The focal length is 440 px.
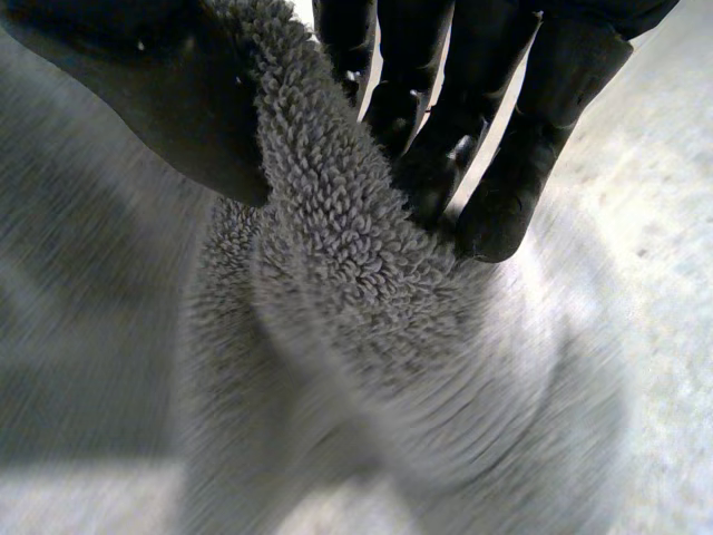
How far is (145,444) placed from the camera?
58.8 cm

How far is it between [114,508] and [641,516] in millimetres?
623

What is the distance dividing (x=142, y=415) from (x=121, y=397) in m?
0.05

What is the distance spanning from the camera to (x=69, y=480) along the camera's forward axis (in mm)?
577

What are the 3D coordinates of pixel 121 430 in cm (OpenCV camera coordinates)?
(-32.0, 23.1, 60.3)

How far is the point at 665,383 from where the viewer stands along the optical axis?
539mm

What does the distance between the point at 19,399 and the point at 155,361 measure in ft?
0.70

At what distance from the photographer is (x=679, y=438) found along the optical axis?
50.6 centimetres

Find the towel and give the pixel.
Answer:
[334, 223]

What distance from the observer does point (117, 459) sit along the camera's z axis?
58.3 cm

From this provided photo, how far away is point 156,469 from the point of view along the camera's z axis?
0.57 m

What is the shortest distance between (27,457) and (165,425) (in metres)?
0.20

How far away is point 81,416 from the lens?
0.62 metres

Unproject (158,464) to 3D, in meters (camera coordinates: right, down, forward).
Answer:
(-0.255, 0.264, 0.573)

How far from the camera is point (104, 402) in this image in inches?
24.70
